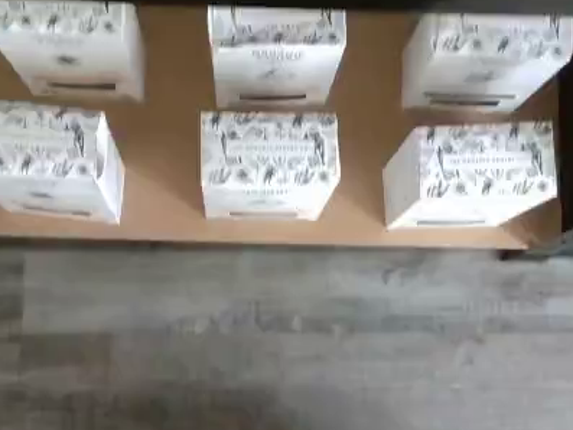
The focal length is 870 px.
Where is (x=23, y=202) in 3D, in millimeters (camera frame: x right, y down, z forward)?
(-263, -12, 866)

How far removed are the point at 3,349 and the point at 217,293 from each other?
0.251 metres

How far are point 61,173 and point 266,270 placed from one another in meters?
0.328

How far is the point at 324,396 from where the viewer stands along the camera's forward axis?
98.7 cm

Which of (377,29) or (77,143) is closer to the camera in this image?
(77,143)

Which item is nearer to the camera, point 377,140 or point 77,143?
point 77,143

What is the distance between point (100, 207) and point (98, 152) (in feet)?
0.346

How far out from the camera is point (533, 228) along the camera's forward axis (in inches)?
37.66

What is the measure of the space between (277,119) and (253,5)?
418 mm

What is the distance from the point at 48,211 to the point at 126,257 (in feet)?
0.440

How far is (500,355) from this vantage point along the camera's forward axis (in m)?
1.006

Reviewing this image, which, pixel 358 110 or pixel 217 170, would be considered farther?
pixel 358 110

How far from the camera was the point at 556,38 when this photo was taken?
832 millimetres

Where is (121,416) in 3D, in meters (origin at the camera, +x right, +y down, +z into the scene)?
(-0.187, 0.228, 0.969)

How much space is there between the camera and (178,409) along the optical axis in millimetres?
974

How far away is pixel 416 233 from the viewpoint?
0.947 metres

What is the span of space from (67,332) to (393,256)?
0.389 metres

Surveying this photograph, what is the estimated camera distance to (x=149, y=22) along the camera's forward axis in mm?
982

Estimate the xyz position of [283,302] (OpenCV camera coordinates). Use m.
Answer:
(-0.003, 0.101, 1.005)

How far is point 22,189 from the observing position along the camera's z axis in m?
0.803

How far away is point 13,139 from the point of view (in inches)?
29.69
